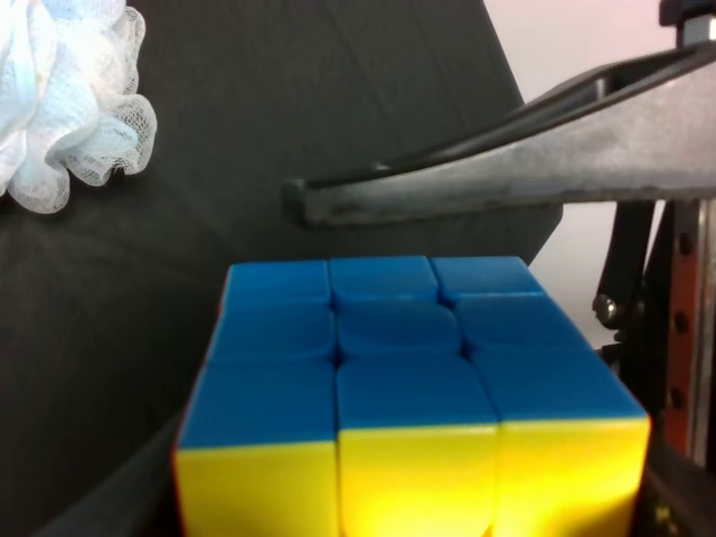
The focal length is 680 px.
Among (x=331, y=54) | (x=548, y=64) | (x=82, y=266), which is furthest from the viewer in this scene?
(x=548, y=64)

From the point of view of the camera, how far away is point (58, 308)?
12.54 inches

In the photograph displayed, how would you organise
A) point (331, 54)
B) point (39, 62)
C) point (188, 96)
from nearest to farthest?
1. point (39, 62)
2. point (188, 96)
3. point (331, 54)

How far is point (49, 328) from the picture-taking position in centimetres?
31.4

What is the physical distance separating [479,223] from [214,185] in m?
0.288

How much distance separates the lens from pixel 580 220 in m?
0.795

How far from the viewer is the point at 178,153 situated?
1.258 feet

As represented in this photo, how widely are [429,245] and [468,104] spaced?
6.50 inches

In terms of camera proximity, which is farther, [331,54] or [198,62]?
[331,54]

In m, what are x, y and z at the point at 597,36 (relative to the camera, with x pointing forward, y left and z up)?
(0.715, -0.250, 0.237)

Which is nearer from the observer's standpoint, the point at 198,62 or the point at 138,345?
the point at 138,345

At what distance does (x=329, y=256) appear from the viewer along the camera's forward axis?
459 millimetres

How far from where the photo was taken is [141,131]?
10.86 inches

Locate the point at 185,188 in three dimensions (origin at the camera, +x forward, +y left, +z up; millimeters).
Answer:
(383, 97, 42)

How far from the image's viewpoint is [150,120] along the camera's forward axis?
27.6 centimetres

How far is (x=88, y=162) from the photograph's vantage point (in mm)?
272

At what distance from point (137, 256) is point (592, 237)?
61.0cm

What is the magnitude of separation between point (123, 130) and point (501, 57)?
0.523 metres

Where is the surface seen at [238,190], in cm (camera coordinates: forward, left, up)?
(41.1, 7.2, 4.4)

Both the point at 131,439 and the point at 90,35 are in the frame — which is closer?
the point at 90,35

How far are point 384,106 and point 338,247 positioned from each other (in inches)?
5.36

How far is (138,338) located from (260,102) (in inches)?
6.92

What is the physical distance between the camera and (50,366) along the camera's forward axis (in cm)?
31.1
